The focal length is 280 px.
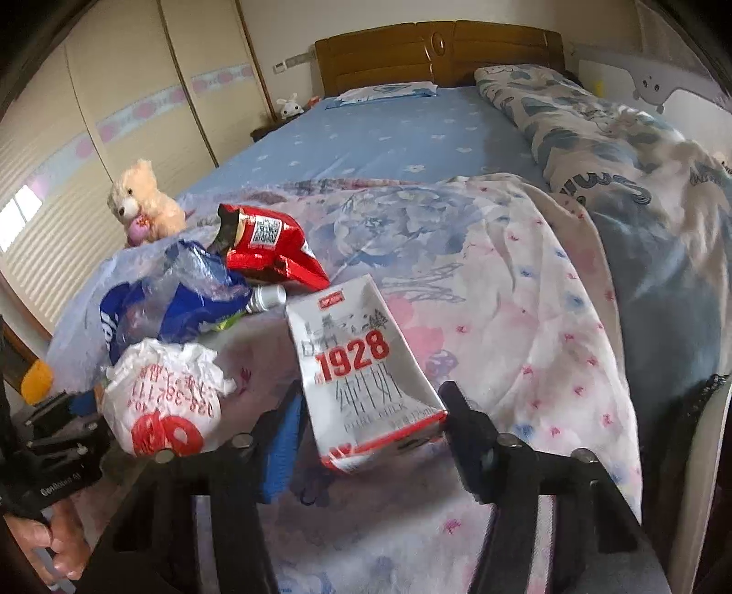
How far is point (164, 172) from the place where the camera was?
3.872 feet

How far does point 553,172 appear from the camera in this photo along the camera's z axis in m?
0.32

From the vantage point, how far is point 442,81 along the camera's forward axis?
4.602 ft

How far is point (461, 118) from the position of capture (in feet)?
2.55

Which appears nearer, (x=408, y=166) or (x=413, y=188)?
(x=413, y=188)

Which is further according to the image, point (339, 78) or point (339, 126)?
point (339, 78)

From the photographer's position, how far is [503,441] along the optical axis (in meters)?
0.07

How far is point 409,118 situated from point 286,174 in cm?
54.6

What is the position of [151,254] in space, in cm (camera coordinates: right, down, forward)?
(-35.3, -9.4, 34.0)

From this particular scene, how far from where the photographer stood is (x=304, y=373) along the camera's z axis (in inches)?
4.47

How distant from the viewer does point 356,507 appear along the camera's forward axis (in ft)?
0.32

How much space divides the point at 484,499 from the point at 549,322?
11.0cm

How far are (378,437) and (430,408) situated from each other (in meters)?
0.02

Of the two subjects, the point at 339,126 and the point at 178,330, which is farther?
the point at 339,126

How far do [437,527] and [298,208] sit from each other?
305 millimetres

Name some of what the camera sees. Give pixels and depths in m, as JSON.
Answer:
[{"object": "teddy bear", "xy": [147, 201], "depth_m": 0.386}, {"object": "red snack bag", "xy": [270, 246], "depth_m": 0.151}, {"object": "white milk carton", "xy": [362, 366], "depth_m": 0.111}]

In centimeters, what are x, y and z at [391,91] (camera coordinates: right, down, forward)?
(11.8, -135.4, 132.5)

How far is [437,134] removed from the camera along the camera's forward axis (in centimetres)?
65.5
